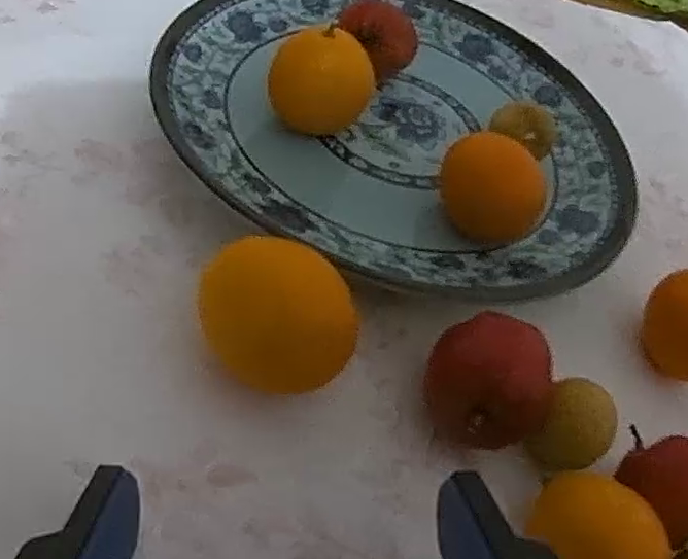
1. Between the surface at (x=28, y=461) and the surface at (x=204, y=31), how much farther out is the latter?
9.2 cm
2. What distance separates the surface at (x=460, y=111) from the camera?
23.5 cm
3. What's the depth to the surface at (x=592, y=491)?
12.6 cm
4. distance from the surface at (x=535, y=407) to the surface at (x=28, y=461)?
11.6 cm
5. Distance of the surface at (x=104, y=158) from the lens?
18.5 cm
